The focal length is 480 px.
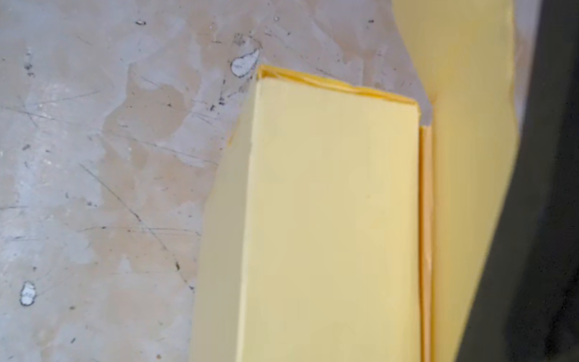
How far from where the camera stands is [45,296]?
187 mm

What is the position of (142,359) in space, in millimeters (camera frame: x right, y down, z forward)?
(-55, 64, 184)

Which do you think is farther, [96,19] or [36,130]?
[96,19]

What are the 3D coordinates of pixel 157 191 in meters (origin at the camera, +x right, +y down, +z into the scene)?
(-0.053, 0.005, 0.206)

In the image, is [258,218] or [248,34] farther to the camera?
[248,34]

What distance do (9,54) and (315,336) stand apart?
0.615 feet

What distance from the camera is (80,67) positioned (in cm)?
21.9

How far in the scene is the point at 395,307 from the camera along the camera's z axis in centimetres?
9.1

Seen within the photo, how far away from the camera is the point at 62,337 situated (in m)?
0.183

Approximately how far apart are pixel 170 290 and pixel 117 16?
0.115 meters

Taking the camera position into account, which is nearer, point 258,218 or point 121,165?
point 258,218

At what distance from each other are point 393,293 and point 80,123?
0.534 ft

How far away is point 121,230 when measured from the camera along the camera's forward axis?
0.199 metres

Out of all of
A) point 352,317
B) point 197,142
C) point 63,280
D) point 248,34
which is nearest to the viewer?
point 352,317

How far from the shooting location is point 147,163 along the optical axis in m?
0.209

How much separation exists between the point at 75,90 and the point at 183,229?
70mm

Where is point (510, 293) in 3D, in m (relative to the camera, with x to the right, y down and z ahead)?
(0.029, 0.014, 0.060)

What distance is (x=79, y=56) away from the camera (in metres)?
0.220

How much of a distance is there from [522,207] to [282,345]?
0.049 metres

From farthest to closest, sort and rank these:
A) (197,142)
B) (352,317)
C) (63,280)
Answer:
(197,142)
(63,280)
(352,317)

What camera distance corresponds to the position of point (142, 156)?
0.690 feet

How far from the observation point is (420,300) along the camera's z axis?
0.304 feet
